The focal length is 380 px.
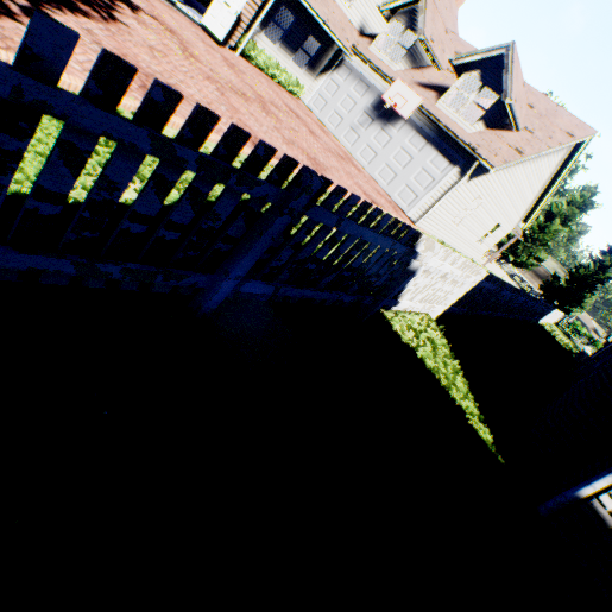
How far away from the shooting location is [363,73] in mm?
17141

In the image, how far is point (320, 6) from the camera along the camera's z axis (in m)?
15.1

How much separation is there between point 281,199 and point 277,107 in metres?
12.3

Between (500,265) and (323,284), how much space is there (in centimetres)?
5131

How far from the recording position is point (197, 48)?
1093 cm

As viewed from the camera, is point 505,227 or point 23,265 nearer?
point 23,265

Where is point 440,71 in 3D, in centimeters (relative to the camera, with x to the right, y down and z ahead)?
(638, -1110, 1697)

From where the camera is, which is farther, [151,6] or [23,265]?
[151,6]

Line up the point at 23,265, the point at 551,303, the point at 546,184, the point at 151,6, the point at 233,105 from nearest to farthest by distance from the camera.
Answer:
the point at 23,265, the point at 233,105, the point at 151,6, the point at 546,184, the point at 551,303

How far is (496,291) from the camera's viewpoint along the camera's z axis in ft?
29.0

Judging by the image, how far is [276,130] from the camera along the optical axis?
10268mm

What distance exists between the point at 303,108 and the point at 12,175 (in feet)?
61.5

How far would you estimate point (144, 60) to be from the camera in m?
7.23

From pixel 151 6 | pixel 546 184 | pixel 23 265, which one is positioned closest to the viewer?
pixel 23 265

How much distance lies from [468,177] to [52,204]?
49.9 feet

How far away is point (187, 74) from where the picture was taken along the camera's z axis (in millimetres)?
8313

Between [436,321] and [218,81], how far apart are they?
8270 mm

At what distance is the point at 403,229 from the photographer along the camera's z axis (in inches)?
146

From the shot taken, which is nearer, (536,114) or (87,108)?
(87,108)

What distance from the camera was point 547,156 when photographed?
16.3 metres

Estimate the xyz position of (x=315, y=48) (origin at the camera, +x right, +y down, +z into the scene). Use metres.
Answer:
(0.52, -13.50, 18.90)

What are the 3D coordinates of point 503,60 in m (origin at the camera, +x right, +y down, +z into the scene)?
(7.63, -9.51, 13.70)

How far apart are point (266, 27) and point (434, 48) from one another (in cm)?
747
